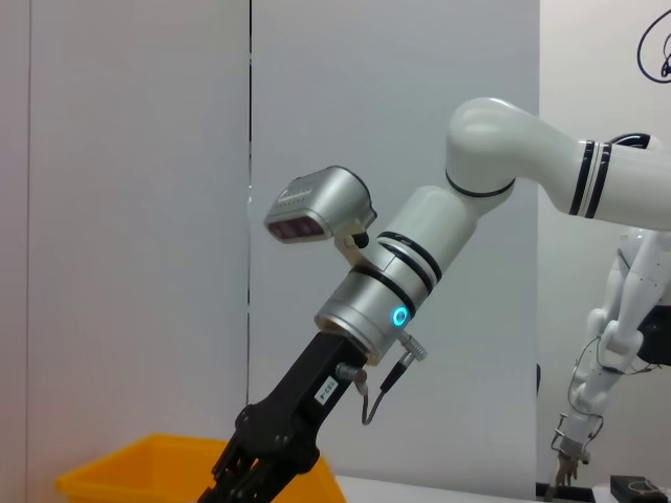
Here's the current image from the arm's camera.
1. For the spot at (588, 288) and the spot at (577, 412), whose distance to the camera is larger? Format: JSON
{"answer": "spot at (588, 288)"}
2. Find the depth of the spot at (633, 96). In m, please. Format: JSON
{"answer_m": 2.365}
3. Depth to the spot at (311, 293), please. In m, please. Format: JSON
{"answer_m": 0.905}
4. How far do you reckon the spot at (184, 239) is from the spot at (147, 64) in m? Format: JSON
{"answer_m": 0.205}
